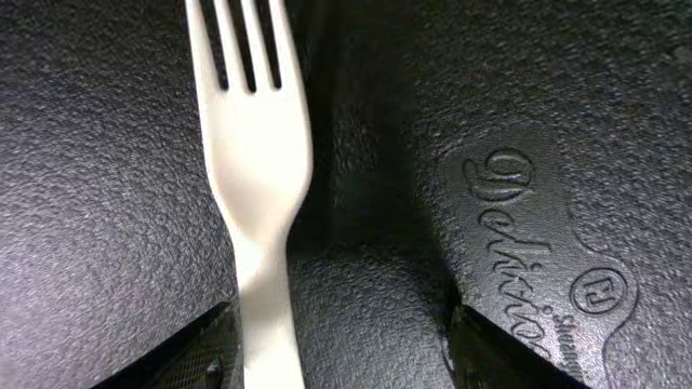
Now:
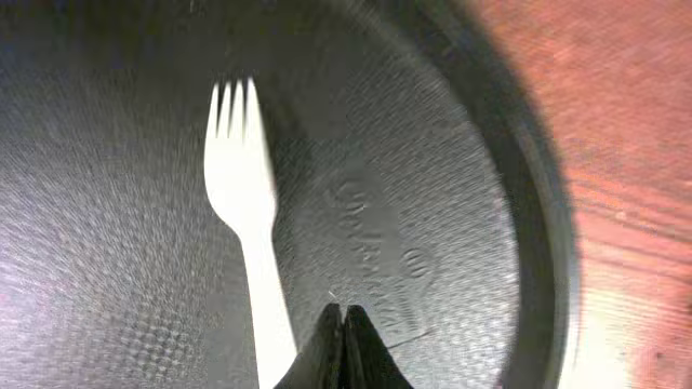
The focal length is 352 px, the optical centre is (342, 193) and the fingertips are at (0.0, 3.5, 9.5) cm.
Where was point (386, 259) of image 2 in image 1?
[549, 284]
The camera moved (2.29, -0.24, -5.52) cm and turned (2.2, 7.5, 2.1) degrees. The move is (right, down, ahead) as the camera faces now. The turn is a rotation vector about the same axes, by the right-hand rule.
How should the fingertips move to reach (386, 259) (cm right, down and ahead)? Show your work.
In image 1: (549, 284)
Lens distortion: small
Corrected for the turn = (549, 284) rotated by (-2.2, -7.5, -2.1) degrees = (496, 286)
Disparity in x = 496 - 386 = 110 px
Pixels from centre = 496 - 342 = 154 px
Depth = (focal length * move right - pixels from centre * move ahead) / disparity = (352 * 2.29 - 154 * (-5.52)) / 110 = (806.08 - (-850.08)) / 110 = 1656.16 / 110 = 15.1 cm
Right of the camera = (x - centre x) * depth / focal length = (386 - 342) * 15.1 / 352 = 1.9 cm
Down from the camera = (y - centre y) * depth / focal length = (259 - 193) * 15.1 / 352 = 2.8 cm
From the fingertips = (right, down, depth) - fingertips = (1.9, 2.8, 15.1) - (0.0, 3.5, 9.5) = (1.9, -0.7, 5.6) cm
Would closing now pinch that exact spot? no
